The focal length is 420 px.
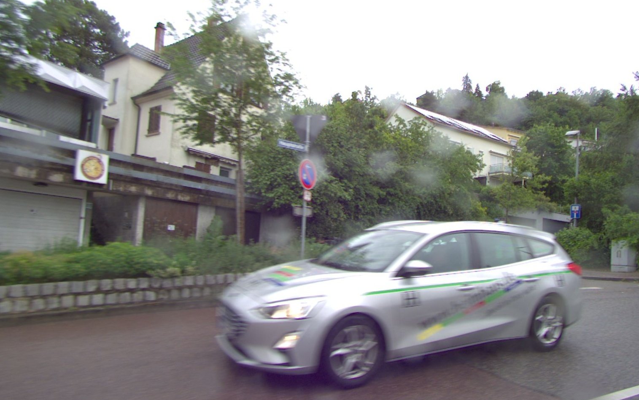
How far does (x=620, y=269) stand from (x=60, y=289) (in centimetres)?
1527

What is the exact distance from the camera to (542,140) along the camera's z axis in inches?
2046

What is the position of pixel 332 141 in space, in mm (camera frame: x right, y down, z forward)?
(669, -2806, 21030)

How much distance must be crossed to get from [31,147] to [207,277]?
10524mm

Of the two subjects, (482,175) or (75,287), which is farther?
(482,175)

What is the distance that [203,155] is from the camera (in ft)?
73.9

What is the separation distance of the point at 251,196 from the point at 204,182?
128 inches

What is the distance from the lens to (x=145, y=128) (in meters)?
22.4

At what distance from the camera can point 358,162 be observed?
73.3ft

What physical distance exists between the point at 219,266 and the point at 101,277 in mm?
1828

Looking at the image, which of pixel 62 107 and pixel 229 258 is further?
pixel 62 107

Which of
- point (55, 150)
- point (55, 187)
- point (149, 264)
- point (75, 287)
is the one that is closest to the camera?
point (75, 287)

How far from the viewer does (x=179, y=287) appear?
21.2 ft

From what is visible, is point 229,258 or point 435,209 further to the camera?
point 435,209

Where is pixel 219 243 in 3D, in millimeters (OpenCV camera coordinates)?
(-1830, 778, 7634)

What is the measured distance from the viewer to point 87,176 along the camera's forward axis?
14910mm

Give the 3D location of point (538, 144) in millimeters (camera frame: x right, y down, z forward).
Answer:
(27804, -6673, 52415)

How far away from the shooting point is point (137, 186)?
16538 mm

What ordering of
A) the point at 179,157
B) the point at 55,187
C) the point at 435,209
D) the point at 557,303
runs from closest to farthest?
the point at 557,303 < the point at 55,187 < the point at 179,157 < the point at 435,209

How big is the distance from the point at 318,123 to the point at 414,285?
17.1 feet

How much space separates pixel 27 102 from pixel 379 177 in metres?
17.4

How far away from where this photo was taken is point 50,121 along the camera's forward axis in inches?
637

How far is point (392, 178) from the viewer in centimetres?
2480
